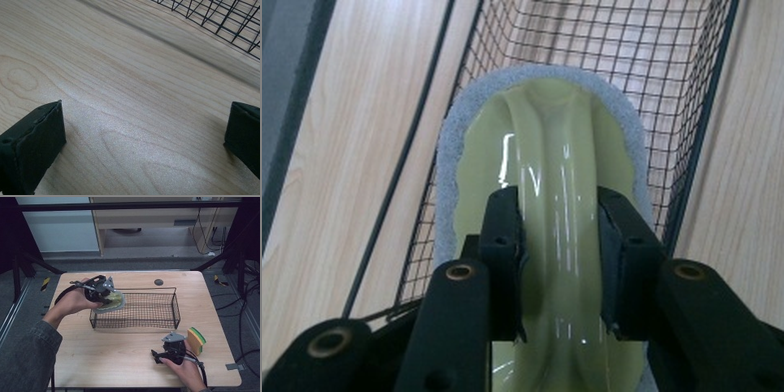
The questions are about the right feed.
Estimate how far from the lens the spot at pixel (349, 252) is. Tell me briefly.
Somewhere near 332 mm.
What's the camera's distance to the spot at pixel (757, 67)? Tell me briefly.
Maybe 241 mm.
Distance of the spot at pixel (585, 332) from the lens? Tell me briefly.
The spot at pixel (585, 332) sits about 86 mm away.
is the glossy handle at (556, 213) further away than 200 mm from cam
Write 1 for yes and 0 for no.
0
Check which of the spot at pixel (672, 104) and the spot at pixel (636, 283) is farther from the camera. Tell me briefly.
My answer is the spot at pixel (672, 104).
